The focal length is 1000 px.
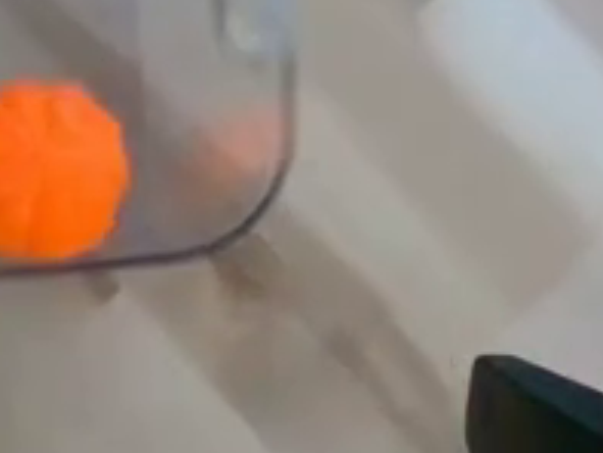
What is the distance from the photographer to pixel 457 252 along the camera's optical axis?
1.125ft

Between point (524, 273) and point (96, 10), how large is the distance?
0.541 feet

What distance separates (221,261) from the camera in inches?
12.49

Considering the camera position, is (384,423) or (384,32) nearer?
(384,423)

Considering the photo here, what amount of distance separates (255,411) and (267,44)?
0.391 ft

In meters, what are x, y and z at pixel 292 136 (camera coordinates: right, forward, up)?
(-0.004, 0.331, 0.029)

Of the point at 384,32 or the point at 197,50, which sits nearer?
the point at 197,50

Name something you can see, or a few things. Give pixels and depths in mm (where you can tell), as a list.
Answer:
- clear box [246, 19]
- small round orange fruit [38, 169]: 264 mm

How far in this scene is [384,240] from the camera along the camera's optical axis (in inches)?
13.21

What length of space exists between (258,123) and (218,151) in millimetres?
16

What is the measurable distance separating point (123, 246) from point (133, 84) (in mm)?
53

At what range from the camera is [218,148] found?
12.71 inches

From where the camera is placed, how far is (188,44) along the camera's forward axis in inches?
12.79

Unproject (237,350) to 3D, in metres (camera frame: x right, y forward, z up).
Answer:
(-0.021, 0.314, -0.039)

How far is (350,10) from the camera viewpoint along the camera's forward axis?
13.57 inches

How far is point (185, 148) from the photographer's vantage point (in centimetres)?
31.9

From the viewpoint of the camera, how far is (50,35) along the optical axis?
311 mm
